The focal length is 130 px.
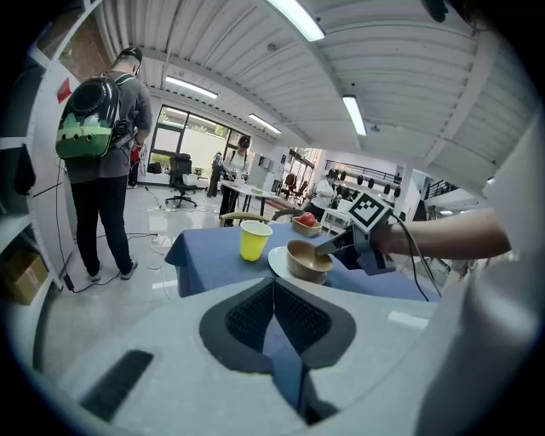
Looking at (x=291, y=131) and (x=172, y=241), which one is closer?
(x=172, y=241)

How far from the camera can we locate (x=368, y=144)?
2.952 m

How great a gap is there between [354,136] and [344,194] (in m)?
1.627

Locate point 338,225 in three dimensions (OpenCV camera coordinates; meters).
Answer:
(1.857, 0.265, 3.375)

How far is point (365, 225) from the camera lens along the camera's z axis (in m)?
0.206

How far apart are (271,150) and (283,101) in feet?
9.798

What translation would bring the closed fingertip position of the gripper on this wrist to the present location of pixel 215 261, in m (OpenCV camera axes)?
(-0.129, 0.045, 0.143)

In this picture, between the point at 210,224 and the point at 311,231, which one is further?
the point at 210,224

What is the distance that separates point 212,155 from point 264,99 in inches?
108.32

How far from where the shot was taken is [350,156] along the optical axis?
4795mm

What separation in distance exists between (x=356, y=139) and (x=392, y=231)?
397.4 cm

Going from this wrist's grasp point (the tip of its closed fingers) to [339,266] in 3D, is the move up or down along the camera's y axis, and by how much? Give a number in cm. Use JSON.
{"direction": "down", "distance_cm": 11.3}

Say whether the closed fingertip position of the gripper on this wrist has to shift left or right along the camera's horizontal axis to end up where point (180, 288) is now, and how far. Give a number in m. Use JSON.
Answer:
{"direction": "left", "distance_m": 0.336}

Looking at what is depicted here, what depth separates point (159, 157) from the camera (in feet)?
10.297

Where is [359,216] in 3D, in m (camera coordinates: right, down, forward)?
(0.168, 0.002, 0.220)

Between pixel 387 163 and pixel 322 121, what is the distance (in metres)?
3.900

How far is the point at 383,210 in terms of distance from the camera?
18.9 centimetres

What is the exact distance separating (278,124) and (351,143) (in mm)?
2498

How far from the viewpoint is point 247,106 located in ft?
10.152

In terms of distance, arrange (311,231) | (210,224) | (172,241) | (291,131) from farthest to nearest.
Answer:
(291,131) > (210,224) > (172,241) > (311,231)

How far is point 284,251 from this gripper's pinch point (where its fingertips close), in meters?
0.254

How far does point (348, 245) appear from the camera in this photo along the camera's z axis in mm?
243

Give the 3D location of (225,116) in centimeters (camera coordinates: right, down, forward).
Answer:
(-165.6, -350.3, 369.3)

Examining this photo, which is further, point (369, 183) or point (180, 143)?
point (180, 143)

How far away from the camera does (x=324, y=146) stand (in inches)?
162.59

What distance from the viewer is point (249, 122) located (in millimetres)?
4260

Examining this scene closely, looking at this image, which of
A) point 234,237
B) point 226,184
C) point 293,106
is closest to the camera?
point 234,237
